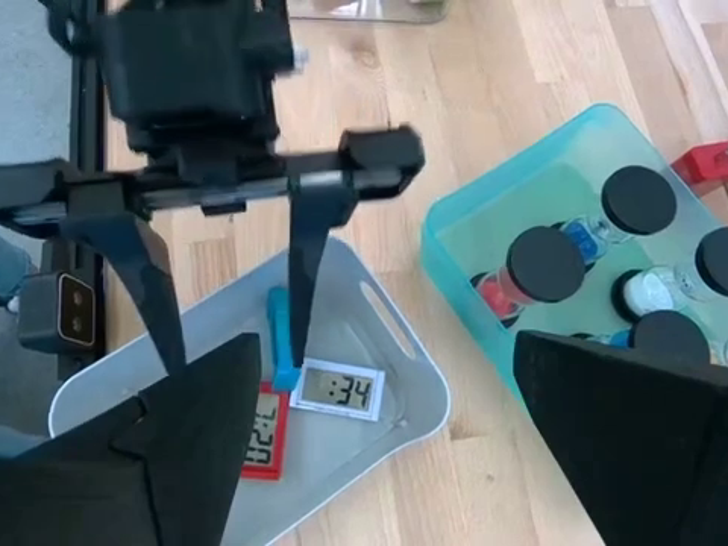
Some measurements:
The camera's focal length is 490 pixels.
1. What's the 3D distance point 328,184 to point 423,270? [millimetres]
It comes to 203 mm.
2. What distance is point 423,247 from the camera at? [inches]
14.3 in.
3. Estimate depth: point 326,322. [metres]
The depth is 0.370 m.
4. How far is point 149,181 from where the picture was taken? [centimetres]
20.5 cm or so.
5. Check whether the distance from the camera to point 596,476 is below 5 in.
yep
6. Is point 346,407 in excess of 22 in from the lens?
nope
